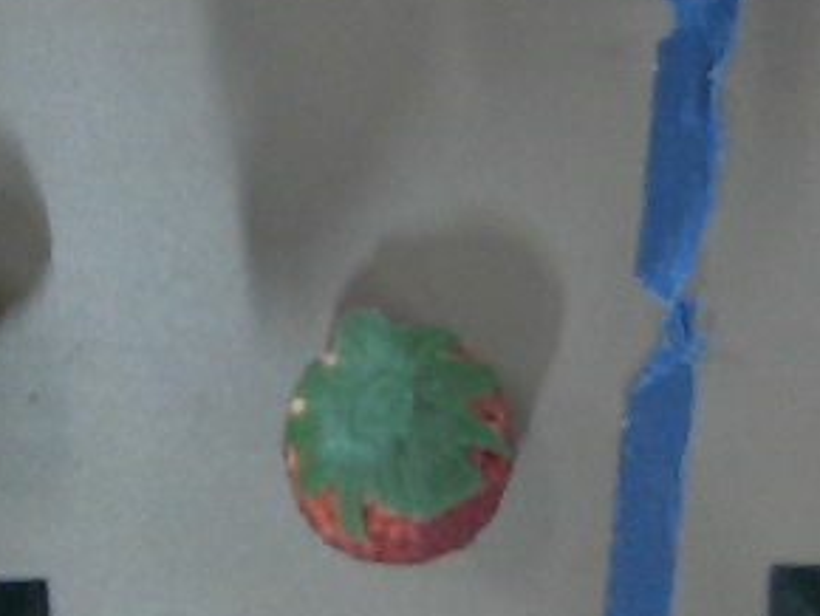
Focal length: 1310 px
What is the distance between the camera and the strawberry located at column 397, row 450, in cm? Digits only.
16.2
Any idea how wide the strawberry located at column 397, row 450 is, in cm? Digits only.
2.8
